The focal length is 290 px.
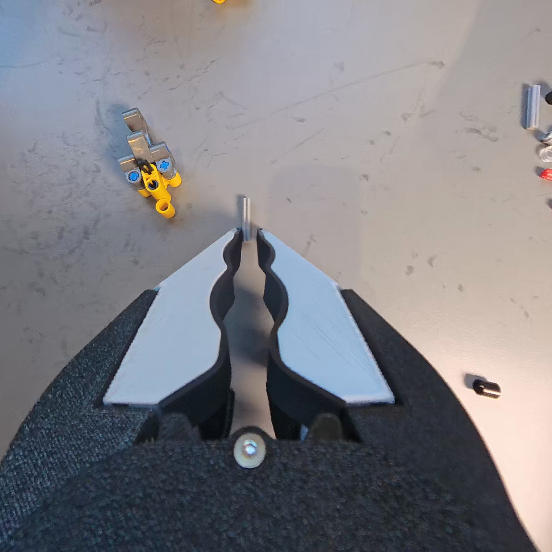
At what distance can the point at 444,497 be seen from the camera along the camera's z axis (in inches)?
1.98

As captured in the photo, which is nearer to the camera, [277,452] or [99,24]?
[277,452]

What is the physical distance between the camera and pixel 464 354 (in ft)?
0.522

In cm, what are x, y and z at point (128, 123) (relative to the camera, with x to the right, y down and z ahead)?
(-7.6, -7.8, 13.9)

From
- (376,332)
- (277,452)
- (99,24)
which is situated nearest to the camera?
(277,452)

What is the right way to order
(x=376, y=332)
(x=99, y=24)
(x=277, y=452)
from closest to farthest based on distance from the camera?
(x=277, y=452) < (x=376, y=332) < (x=99, y=24)

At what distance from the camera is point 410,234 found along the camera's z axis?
16.0cm

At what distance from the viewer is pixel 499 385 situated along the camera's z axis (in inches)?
6.28

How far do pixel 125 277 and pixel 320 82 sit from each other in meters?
0.151

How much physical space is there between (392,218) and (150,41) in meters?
0.167

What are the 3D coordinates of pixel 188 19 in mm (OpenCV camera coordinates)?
(-50, -146, 155)

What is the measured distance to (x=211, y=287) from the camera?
9.5cm

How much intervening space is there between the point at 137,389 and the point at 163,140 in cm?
13.7

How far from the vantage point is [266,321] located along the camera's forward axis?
0.503ft

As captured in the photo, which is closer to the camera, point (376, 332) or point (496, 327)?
point (376, 332)

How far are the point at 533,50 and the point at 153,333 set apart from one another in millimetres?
241

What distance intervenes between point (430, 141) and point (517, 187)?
0.051 m

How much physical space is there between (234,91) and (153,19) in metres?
0.064

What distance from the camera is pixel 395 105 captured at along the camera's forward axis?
161mm

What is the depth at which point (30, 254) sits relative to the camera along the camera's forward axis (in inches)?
5.72

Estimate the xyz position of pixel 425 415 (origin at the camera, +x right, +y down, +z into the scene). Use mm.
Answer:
(31, 29, 65)

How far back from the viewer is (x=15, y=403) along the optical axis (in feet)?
0.467

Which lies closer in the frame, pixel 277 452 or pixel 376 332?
pixel 277 452
